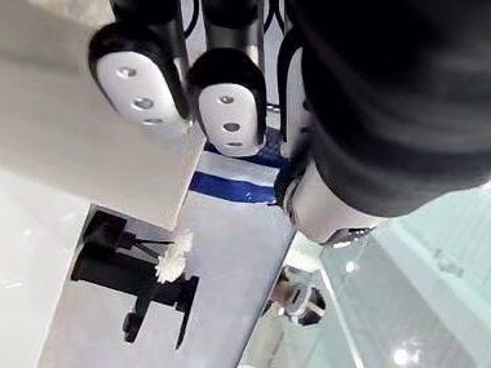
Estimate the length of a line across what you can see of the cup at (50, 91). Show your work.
Actual size ≈ 6.7 cm
Edges: (21, 175), (76, 22)
Size in the image = sqrt((76 - 21)^2 + (175 - 22)^2) = 163 px
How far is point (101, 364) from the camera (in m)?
0.651
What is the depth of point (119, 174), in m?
0.156
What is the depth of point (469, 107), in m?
0.061
